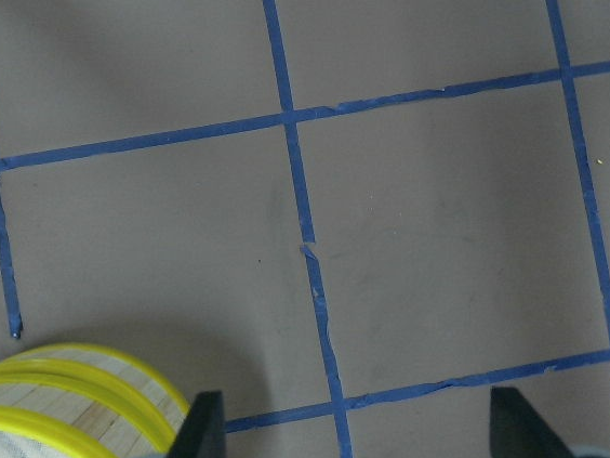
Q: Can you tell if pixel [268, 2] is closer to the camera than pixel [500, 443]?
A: No
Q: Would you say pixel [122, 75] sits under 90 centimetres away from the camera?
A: Yes
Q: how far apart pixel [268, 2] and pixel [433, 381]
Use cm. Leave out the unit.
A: 33.8
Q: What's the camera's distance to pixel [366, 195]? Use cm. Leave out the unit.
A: 41.0
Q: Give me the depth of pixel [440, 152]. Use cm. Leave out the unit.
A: 41.1
